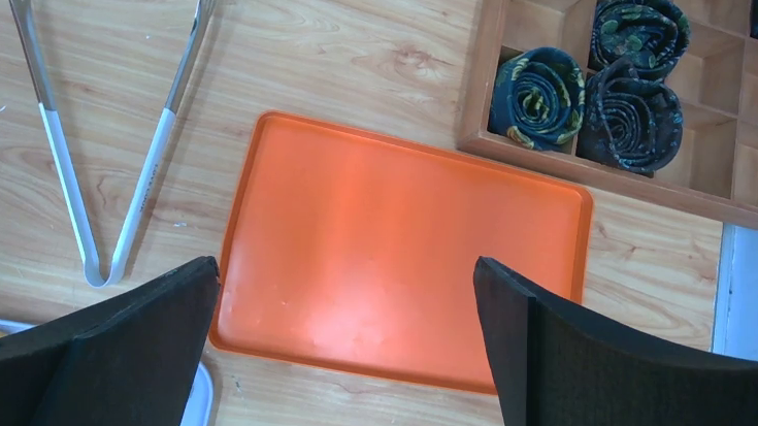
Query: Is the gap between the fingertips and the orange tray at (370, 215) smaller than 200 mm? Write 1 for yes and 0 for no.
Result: 0
